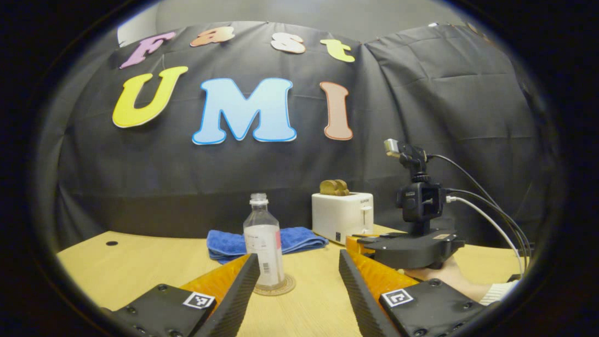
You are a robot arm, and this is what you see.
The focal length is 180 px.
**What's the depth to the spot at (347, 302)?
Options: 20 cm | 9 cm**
20 cm

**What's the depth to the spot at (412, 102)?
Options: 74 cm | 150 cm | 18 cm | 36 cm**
74 cm

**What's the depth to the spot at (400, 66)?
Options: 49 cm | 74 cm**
74 cm

